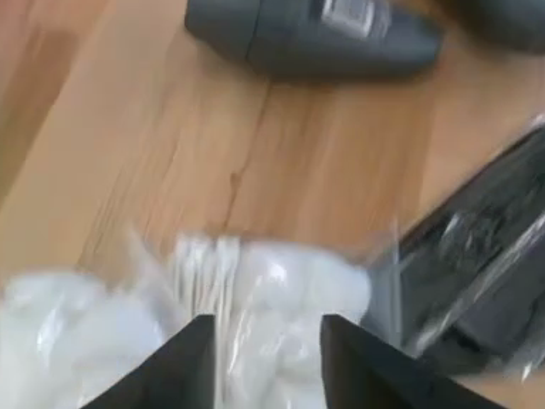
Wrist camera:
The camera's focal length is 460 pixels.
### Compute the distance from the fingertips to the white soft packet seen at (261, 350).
5.0cm

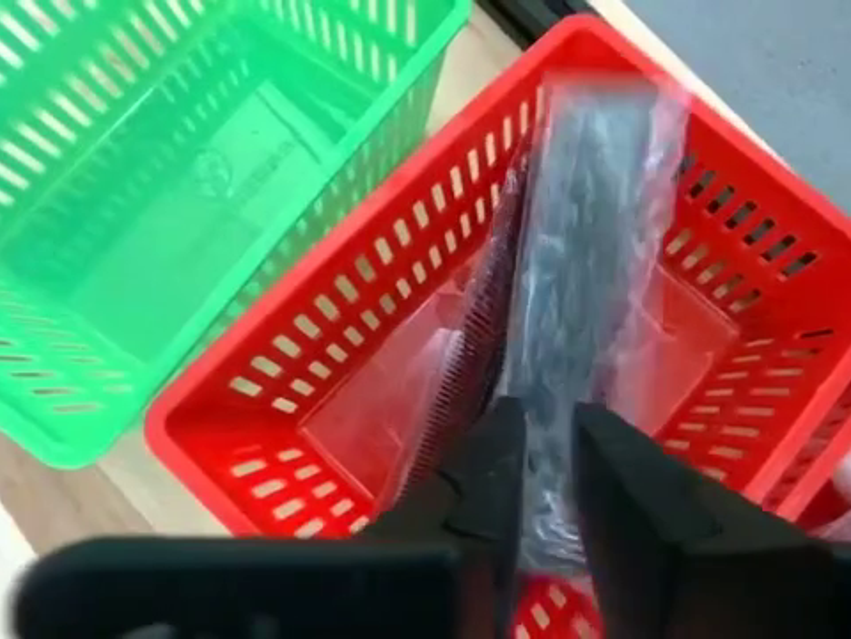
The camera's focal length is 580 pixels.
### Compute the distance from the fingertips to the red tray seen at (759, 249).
9.5cm

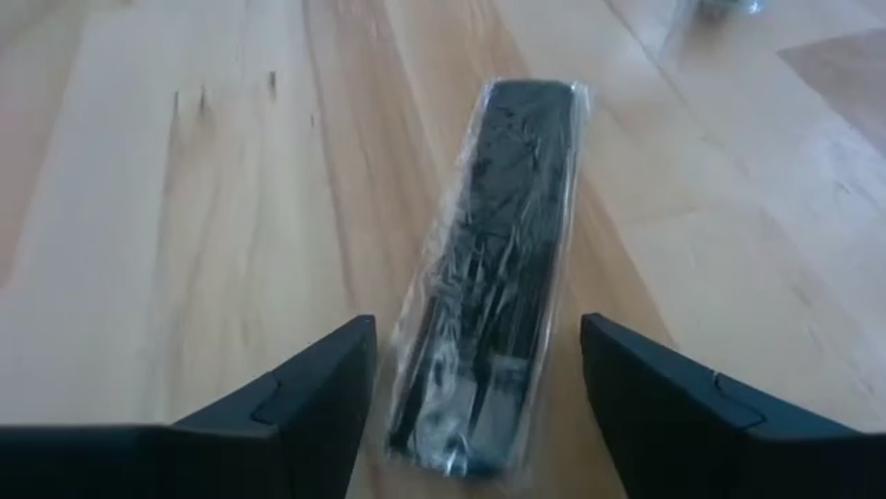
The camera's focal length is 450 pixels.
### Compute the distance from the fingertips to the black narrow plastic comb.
1.8cm

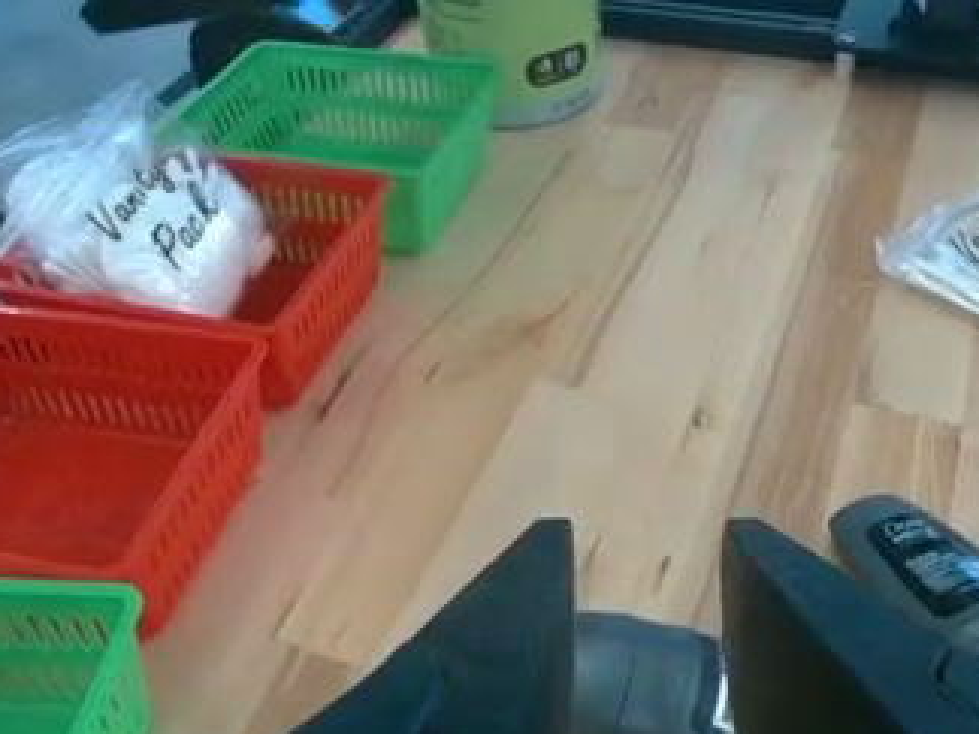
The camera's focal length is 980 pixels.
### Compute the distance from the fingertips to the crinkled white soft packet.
37.1cm

